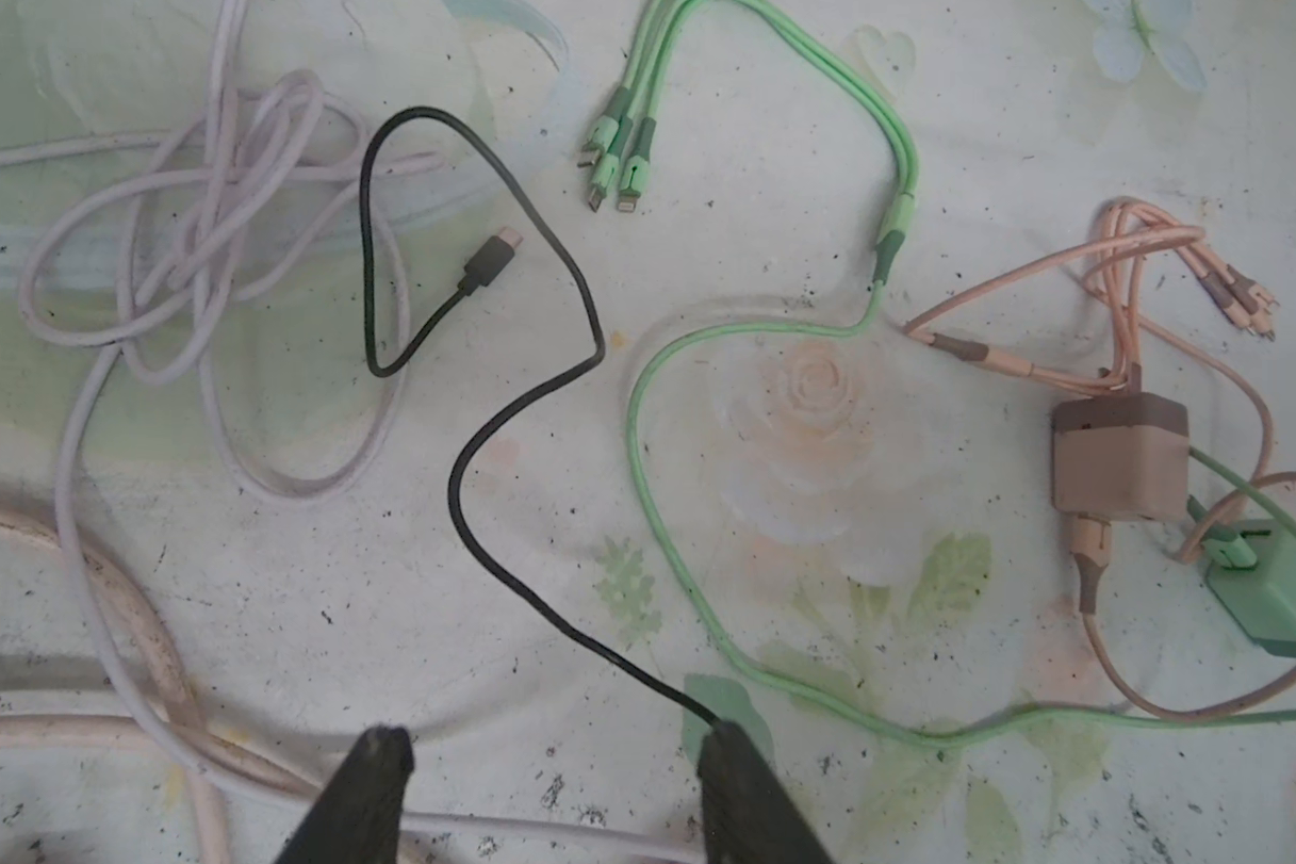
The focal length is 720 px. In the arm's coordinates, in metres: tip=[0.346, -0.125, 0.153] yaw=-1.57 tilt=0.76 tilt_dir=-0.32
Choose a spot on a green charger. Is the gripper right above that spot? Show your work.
Green charger: pixel (1267, 604)
Where the gripper would land: (416, 648)
Offset right in the image ≈ 0.369 m
Offset up in the image ≈ 0.006 m
Image right, in the arm's axes = (cos(yaw), sin(yaw)) = (cos(-1.57), sin(-1.57)) = (0.001, -1.000)
Image up, in the arm's axes = (-sin(yaw), cos(yaw)) = (1.000, 0.001)
Move = offset right × image right + offset up × image up = 0.369 × (0.001, -1.000) + 0.006 × (1.000, 0.001) = (0.006, -0.369) m
Target = tip + move = (0.346, -0.125) + (0.006, -0.369) = (0.352, -0.494) m
Distance to move = √(0.006² + (-0.369)²) = 0.369 m
Lined up (within 0.02 m)? 0.369 ≥ 0.02, so no
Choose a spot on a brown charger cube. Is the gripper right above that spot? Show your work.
Brown charger cube: pixel (1119, 455)
Where the gripper would land: (416, 648)
Offset right in the image ≈ 0.274 m
Offset up in the image ≈ 0.062 m
Image right, in the arm's axes = (cos(yaw), sin(yaw)) = (cos(-1.57), sin(-1.57)) = (0.001, -1.000)
Image up, in the arm's axes = (-sin(yaw), cos(yaw)) = (1.000, 0.001)
Move = offset right × image right + offset up × image up = 0.274 × (0.001, -1.000) + 0.062 × (1.000, 0.001) = (0.062, -0.274) m
Target = tip + move = (0.346, -0.125) + (0.062, -0.274) = (0.408, -0.399) m
Distance to move = √(0.062² + (-0.274)²) = 0.281 m
Lined up (within 0.02 m)? 0.281 ≥ 0.02, so no
